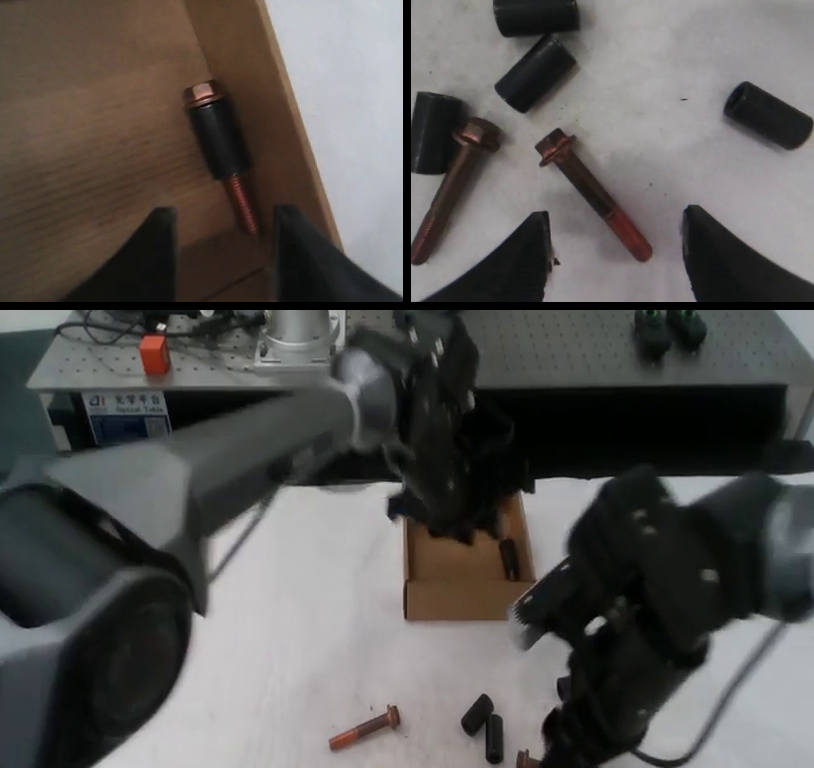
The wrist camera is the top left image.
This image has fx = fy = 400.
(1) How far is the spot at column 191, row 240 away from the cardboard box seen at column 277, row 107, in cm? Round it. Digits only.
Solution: 7
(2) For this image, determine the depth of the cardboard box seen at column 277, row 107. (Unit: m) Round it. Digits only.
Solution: 0.14
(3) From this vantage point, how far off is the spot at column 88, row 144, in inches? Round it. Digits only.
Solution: 6
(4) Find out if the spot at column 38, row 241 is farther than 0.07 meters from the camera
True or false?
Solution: true
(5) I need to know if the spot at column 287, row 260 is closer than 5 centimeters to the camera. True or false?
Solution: false
